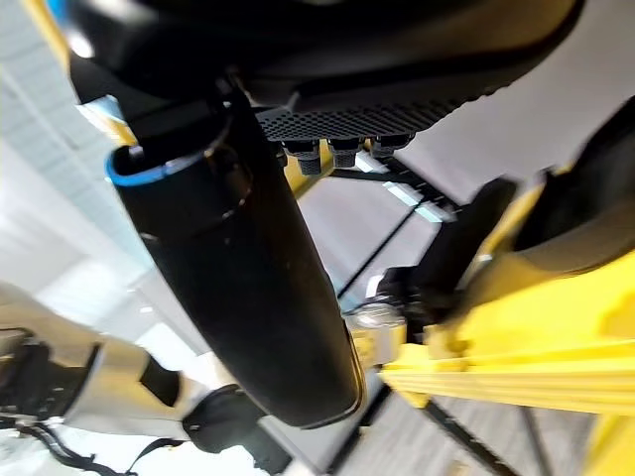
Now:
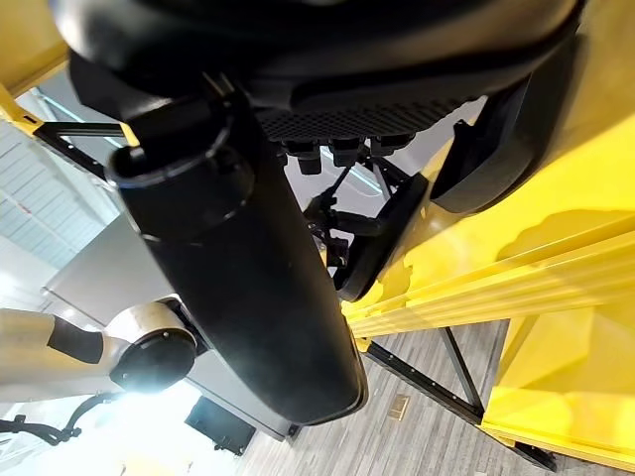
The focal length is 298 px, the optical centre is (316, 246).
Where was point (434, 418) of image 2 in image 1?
out of view
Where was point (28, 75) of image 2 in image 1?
hidden
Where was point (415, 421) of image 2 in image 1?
out of view
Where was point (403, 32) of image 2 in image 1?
on the gripper
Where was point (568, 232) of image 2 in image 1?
out of view
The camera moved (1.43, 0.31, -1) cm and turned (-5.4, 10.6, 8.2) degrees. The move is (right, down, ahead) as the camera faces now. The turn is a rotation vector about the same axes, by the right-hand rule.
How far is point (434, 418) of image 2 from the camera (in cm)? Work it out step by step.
Same point in image 1: out of view, so can't triangulate
Depth ≈ 104.6 cm
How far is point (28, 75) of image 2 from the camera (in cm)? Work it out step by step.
Same point in image 1: hidden, so can't triangulate
Depth ≈ 57.5 cm
